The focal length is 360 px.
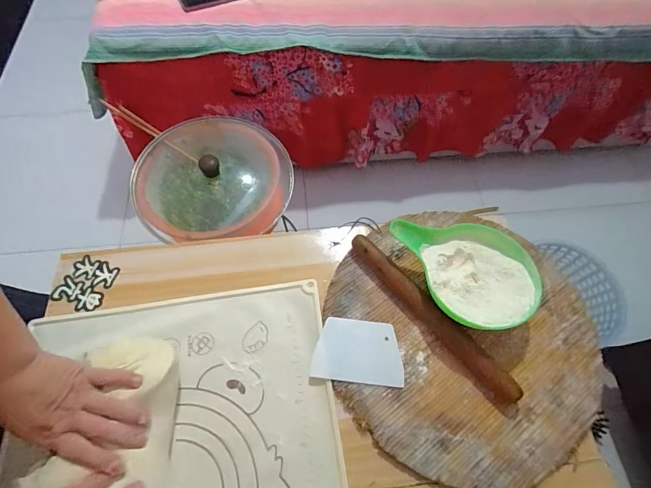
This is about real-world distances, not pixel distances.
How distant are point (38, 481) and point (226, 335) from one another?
0.232 metres

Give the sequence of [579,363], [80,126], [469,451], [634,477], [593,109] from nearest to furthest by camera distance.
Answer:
[469,451] < [579,363] < [634,477] < [593,109] < [80,126]

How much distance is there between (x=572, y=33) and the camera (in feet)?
2.975

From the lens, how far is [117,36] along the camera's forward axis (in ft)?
2.789

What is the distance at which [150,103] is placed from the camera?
3.431ft

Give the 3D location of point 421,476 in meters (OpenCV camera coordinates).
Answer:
(0.112, 0.272, 0.417)

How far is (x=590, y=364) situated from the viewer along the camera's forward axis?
47.7cm

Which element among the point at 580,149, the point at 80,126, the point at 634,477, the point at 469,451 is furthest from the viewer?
the point at 80,126

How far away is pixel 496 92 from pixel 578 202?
514mm

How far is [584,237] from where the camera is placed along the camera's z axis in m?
1.192

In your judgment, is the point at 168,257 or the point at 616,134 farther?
the point at 616,134

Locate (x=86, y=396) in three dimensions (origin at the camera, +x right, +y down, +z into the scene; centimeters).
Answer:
(-24.8, 15.8, 37.1)

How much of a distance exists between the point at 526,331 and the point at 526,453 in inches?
5.90

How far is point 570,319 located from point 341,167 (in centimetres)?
91.7

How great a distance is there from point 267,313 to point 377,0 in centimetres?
87.0

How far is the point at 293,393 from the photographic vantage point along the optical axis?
17.99 inches

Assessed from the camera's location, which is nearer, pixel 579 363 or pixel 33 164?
pixel 579 363

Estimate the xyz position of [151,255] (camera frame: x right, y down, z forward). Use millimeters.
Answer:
(-268, 18, 551)

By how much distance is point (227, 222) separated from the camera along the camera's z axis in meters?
0.790

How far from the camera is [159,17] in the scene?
2.809 feet

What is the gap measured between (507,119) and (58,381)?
4.193 feet

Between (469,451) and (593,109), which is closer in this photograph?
(469,451)

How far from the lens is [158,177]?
0.793 m
